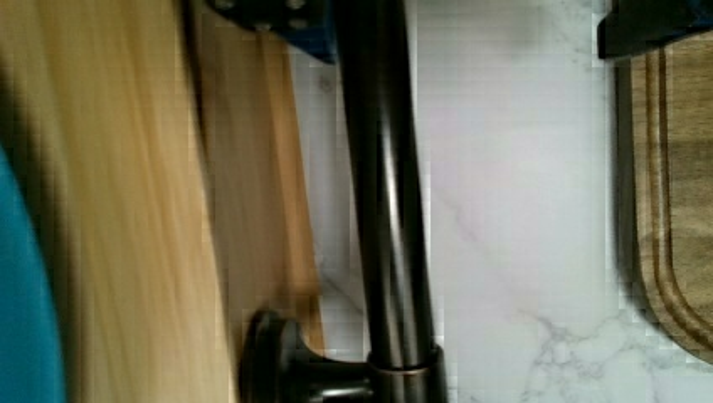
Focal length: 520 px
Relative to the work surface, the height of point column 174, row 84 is 0.132 m.
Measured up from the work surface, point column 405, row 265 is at 0.092 m.
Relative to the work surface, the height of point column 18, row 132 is 0.135 m.
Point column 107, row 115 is 0.133 m above the work surface.
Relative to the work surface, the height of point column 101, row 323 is 0.135 m.
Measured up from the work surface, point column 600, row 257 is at 0.000 m.
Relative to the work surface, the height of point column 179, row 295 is 0.134 m.
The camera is 0.244 m above the work surface.
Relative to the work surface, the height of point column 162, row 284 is 0.134 m.
